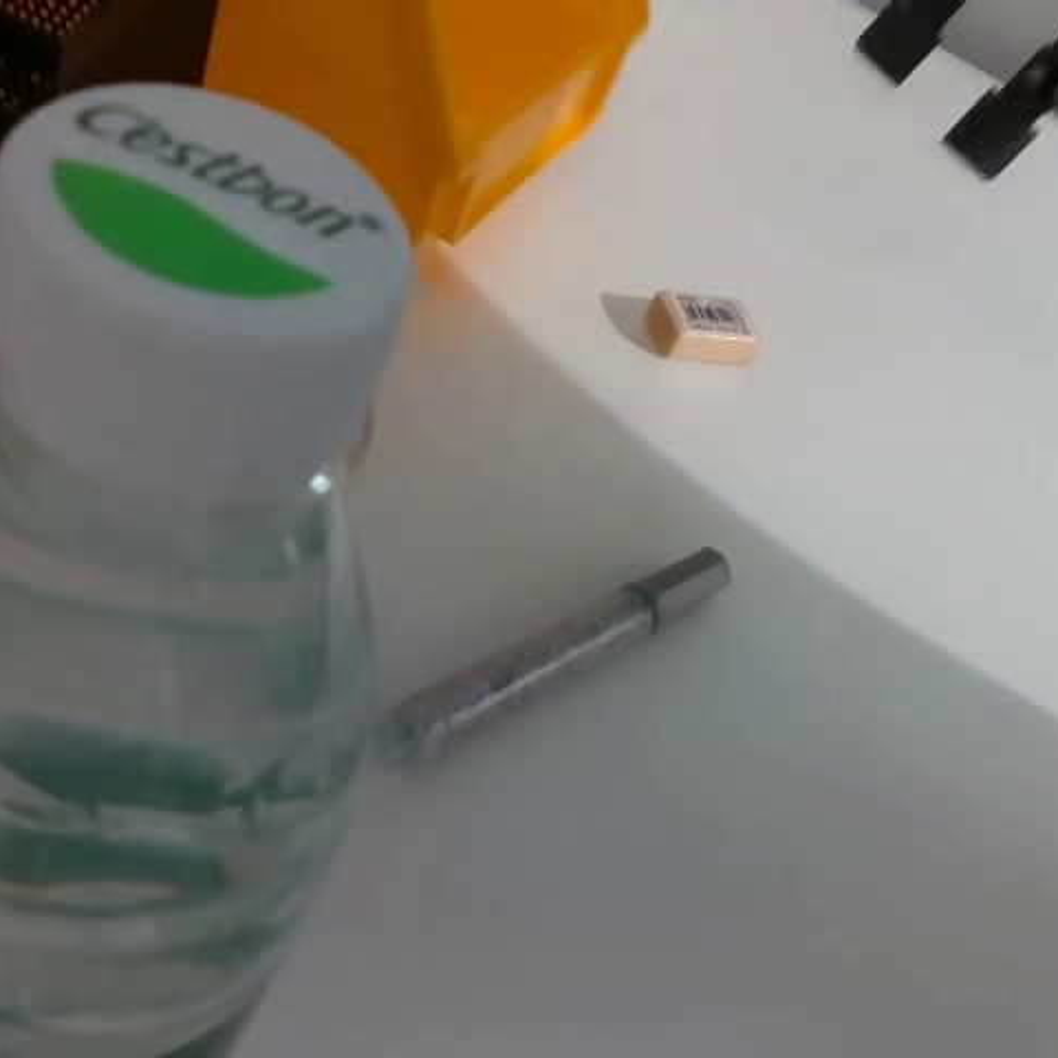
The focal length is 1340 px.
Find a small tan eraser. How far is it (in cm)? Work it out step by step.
Position in the image: (695, 329)
Endpoints: (648, 322), (757, 336)
Size in pixels = √((757 - 648)² + (336 - 322)²) = 110 px
Actual size ≈ 3.5 cm
Distance from the camera = focal length · actual size / size in pixels = 1340 · 3.5 / 110 = 42.6 cm
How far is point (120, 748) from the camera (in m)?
0.120
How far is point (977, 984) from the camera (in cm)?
30.6
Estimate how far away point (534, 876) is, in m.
0.282
